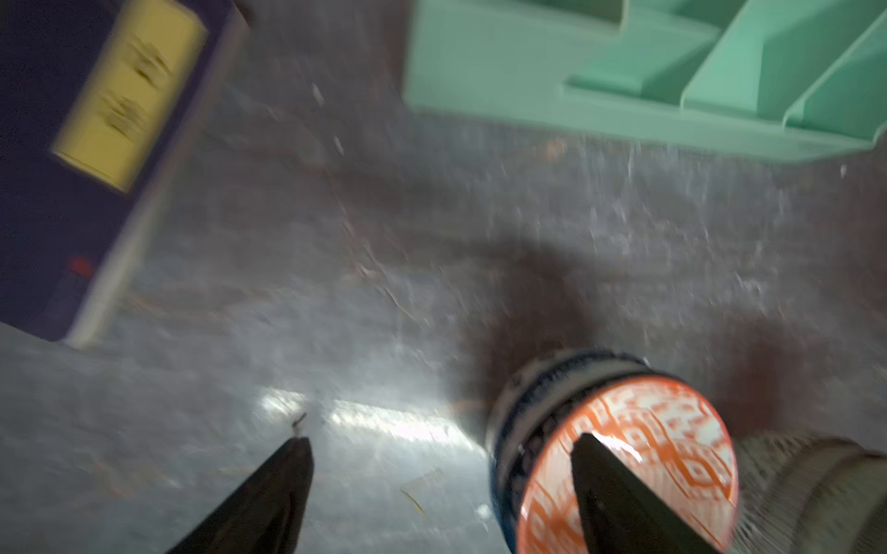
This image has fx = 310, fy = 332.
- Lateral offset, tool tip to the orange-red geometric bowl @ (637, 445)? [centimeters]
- My estimate is 9.2 centimeters right.
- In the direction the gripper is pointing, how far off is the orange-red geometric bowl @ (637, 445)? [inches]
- Around 1.3 inches to go.
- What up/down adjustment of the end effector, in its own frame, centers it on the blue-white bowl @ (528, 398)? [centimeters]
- Move 3.1 centimeters down.
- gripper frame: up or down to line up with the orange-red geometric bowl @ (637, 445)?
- It's down in the gripper's frame.
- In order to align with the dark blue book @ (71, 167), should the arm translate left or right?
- Left.
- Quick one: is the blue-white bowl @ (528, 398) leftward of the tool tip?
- no
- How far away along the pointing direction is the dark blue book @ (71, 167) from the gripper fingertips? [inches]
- 3.9 inches or so.
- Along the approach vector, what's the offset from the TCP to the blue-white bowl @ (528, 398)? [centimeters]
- The blue-white bowl @ (528, 398) is 4.8 centimeters ahead.
